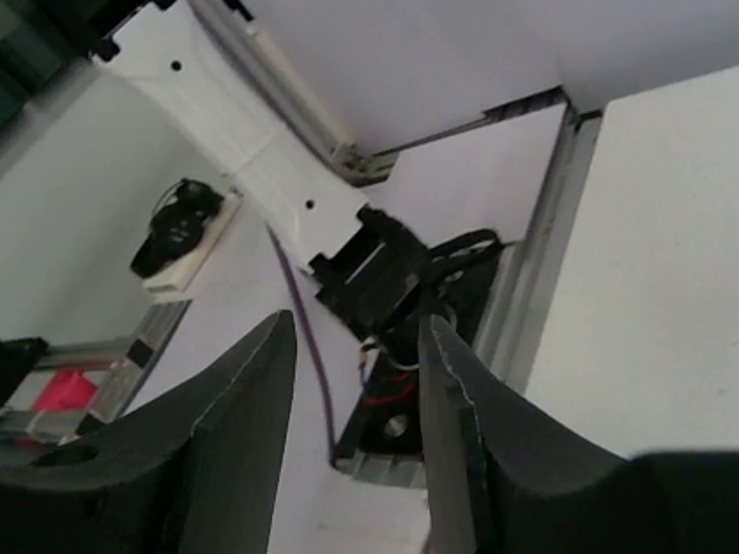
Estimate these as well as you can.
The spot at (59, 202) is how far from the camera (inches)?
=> 96.6 in
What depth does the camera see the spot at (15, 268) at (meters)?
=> 2.313 m
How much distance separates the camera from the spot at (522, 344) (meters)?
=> 0.539 m
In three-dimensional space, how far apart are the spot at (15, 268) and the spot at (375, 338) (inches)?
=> 84.3 in
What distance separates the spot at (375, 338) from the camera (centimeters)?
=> 52.9 cm
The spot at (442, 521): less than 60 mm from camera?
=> no
